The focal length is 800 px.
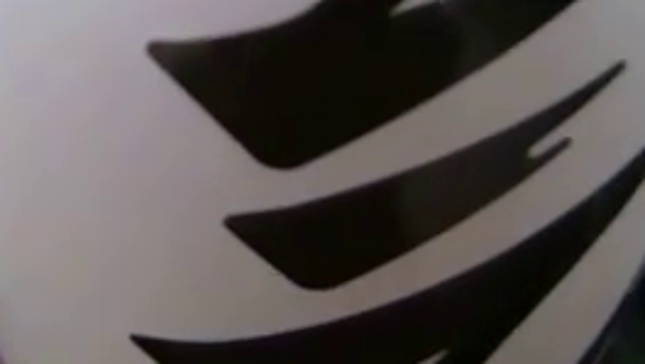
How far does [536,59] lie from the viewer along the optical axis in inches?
2.25

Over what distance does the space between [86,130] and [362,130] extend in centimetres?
1.9

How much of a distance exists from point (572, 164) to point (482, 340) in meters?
0.016

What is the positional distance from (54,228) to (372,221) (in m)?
0.024

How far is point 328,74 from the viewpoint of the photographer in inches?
2.09

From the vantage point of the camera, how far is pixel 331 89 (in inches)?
2.11

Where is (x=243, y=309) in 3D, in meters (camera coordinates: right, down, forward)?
(-0.006, 0.010, 0.062)

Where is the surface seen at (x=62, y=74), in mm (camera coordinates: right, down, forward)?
(-18, -7, 53)

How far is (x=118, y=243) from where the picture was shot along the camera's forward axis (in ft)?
0.193

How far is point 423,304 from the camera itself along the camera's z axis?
0.211 feet

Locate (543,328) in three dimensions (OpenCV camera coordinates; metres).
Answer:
(0.018, 0.012, 0.071)

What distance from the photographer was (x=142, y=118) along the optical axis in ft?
0.175

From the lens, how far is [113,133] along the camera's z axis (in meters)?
0.054

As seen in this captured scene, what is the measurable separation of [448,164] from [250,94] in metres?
0.016

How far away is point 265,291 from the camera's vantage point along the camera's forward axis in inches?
2.40

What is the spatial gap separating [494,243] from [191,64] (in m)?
0.027

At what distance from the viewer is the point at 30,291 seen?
6.4 cm
